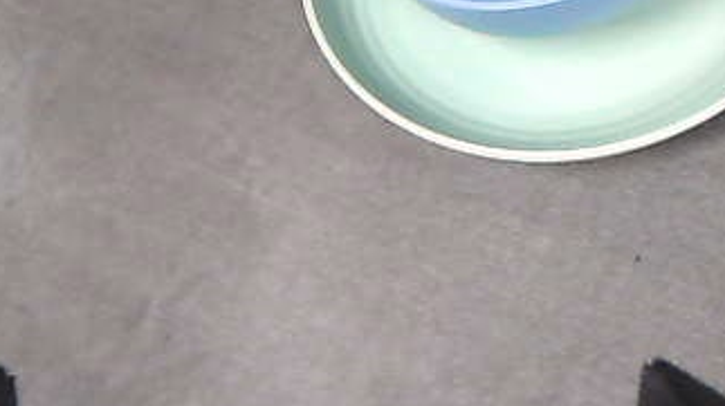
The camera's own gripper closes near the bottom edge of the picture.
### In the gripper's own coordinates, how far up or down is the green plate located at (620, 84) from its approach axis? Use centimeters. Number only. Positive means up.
-3.8

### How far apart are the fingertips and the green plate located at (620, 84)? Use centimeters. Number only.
27.5

